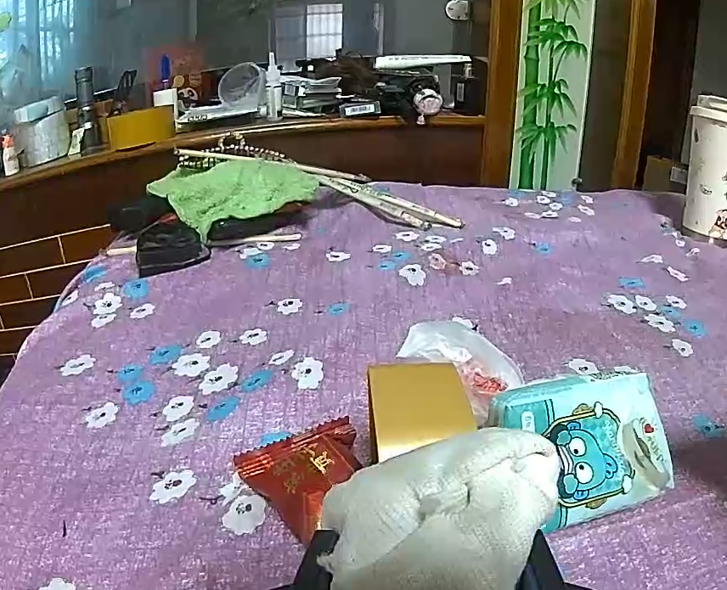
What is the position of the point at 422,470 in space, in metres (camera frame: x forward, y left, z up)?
(0.101, -0.012, -0.035)

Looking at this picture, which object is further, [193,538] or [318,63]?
[318,63]

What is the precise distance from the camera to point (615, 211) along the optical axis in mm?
624

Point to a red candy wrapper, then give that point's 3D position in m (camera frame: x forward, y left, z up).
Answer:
(297, 469), at (0.186, 0.025, -0.064)

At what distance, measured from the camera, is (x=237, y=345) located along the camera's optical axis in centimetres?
32.5

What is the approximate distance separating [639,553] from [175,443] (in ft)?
0.716

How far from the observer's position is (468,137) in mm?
813

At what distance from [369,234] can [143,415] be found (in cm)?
29.8

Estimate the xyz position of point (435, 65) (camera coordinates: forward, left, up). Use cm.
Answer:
(83.8, -11.0, 40.2)

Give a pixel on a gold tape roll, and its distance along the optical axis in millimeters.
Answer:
[420,406], 160 millimeters

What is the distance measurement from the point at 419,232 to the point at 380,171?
313mm

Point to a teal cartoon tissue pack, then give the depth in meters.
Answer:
(590,444), 0.185 meters

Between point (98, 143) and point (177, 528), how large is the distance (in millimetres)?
826

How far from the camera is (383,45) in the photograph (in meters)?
0.877

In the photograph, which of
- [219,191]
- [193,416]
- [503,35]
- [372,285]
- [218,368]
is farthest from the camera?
[503,35]

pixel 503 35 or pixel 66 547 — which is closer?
pixel 66 547

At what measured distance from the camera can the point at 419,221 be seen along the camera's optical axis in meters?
0.536

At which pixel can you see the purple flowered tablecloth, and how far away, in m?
[178,567], 0.171 m

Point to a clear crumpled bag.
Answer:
(459,351)

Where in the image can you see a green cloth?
(233, 189)

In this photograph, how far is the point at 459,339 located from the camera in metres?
0.220

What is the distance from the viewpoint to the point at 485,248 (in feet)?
1.522

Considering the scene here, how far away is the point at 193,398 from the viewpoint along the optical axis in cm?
27.4
